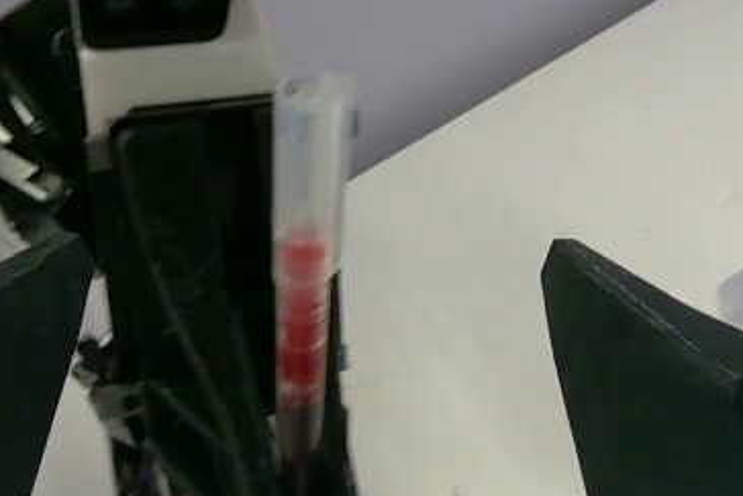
The left/right displacement of the pen at (313, 107) relative to the tool tip is 0.1 cm to the right.
Depth-wise, along the approach, the pen at (313, 107) lies in front of the fingers by 1.0 cm.
